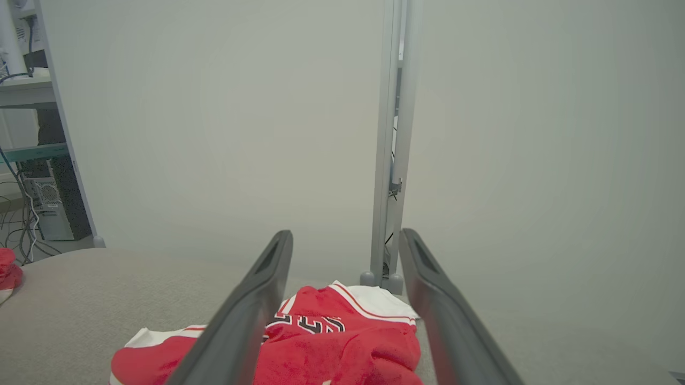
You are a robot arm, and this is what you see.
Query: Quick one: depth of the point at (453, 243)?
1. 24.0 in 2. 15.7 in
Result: 1
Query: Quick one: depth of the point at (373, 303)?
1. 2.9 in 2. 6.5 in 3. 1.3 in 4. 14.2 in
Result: 4
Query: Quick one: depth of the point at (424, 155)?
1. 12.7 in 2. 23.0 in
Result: 2
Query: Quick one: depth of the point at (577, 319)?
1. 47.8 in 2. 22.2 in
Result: 2
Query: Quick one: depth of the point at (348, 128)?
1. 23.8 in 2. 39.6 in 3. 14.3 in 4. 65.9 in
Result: 1
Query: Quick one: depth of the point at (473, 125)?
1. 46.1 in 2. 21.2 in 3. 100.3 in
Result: 2
